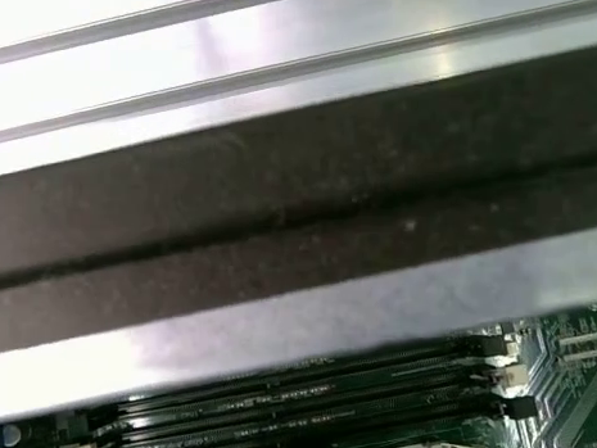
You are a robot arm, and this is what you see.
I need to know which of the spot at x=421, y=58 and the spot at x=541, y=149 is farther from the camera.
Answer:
spot at x=421, y=58
